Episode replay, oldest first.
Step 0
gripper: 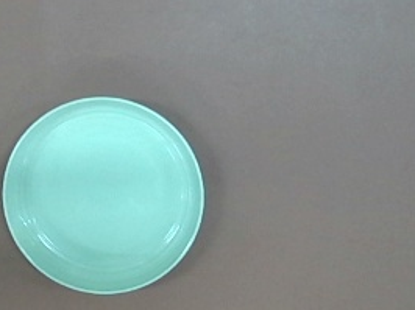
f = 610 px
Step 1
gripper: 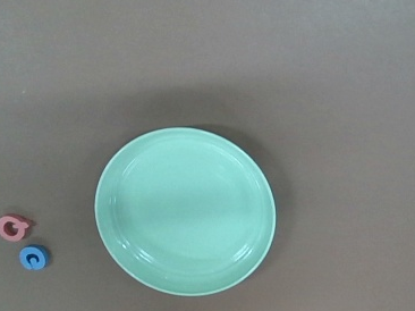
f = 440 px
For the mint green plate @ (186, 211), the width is 198 millimeters.
